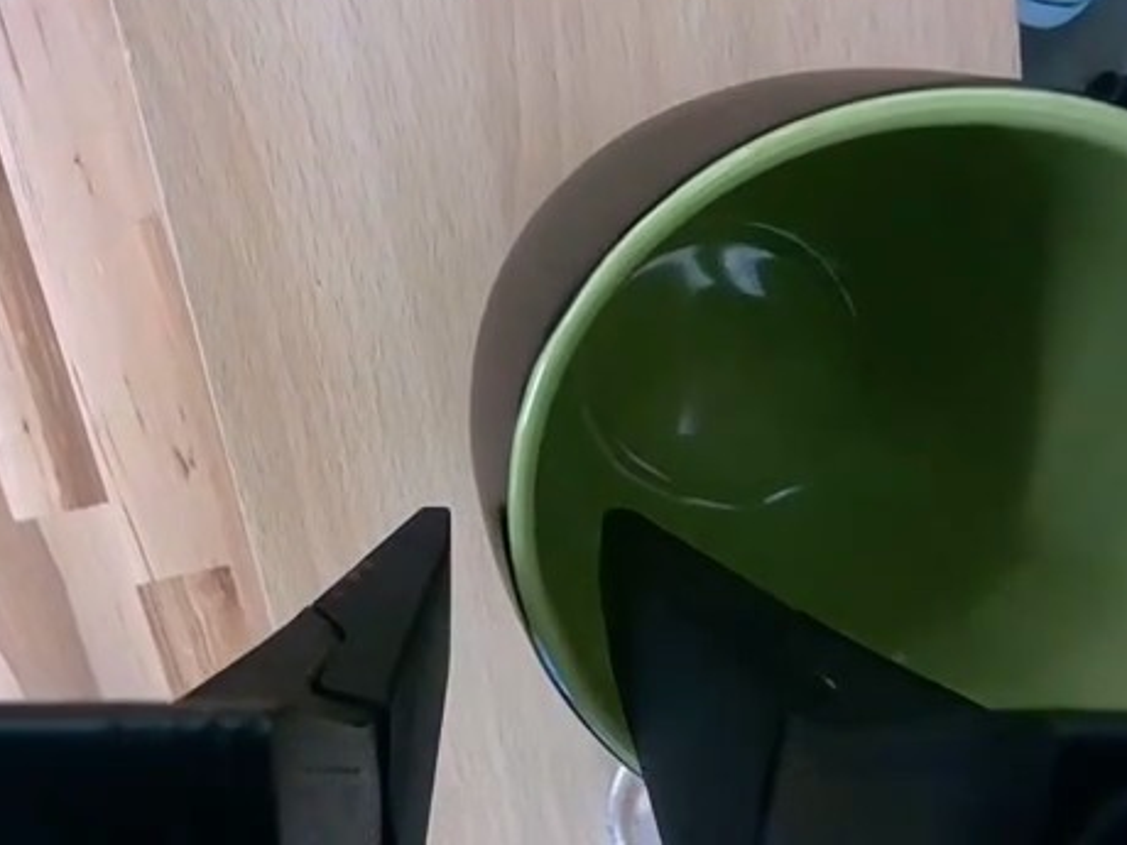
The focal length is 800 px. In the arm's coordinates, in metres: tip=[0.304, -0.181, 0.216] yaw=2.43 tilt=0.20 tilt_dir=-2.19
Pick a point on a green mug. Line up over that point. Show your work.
Green mug: pixel (902, 429)
Going straight down, the gripper lands at: (539, 549)
Offset right in the image ≈ 0.066 m
Offset up in the image ≈ 0.011 m
Image right, in the arm's axes = (cos(yaw), sin(yaw)) = (cos(2.43), sin(2.43)) = (-0.757, 0.653)
Image up, in the arm's axes = (-sin(yaw), cos(yaw)) = (-0.653, -0.757)
Move = offset right × image right + offset up × image up = 0.066 × (-0.757, 0.653) + 0.011 × (-0.653, -0.757) = (-0.057, 0.035) m
Target = tip + move = (0.304, -0.181) + (-0.057, 0.035) = (0.247, -0.146) m
Length of the move = √((-0.057)² + 0.035²) = 0.067 m
Lined up to begin with (within 0.02 m)? 0.067 ≥ 0.02, so no
